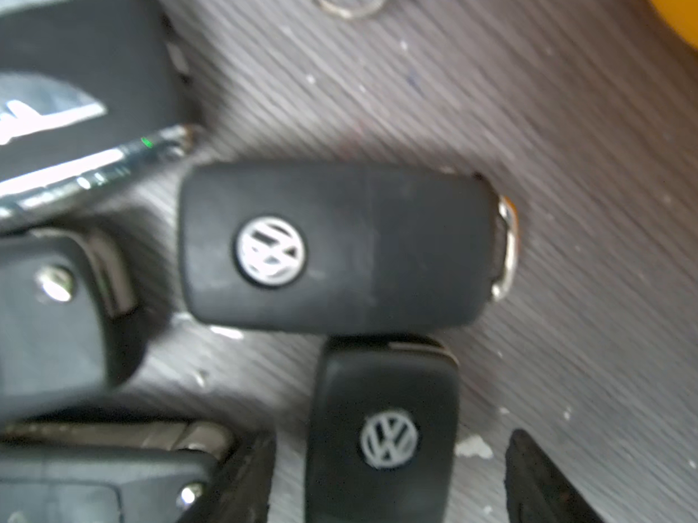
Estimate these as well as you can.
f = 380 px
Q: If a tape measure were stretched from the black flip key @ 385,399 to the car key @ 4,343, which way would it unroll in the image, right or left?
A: Left.
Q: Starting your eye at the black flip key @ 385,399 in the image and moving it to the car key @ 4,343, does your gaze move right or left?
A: Left.
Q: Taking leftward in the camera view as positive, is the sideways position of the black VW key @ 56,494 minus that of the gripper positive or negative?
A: Positive.
